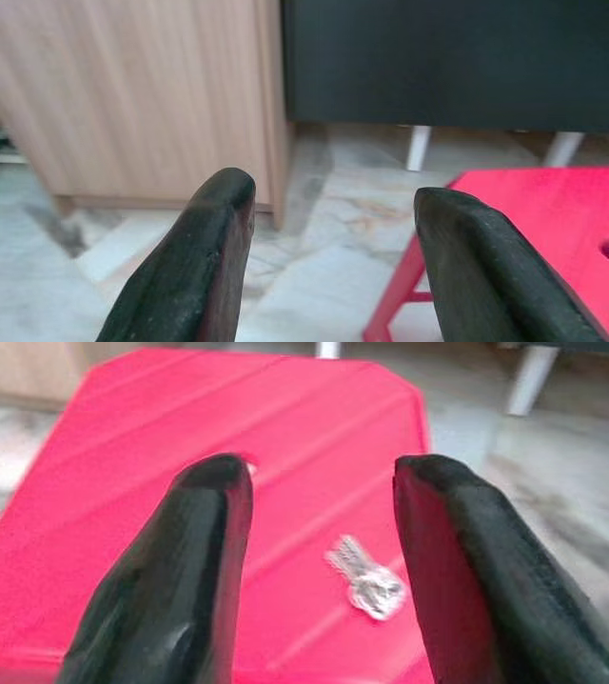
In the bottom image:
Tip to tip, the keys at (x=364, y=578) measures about 1.7 inches.
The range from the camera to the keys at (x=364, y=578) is 9.2 inches.
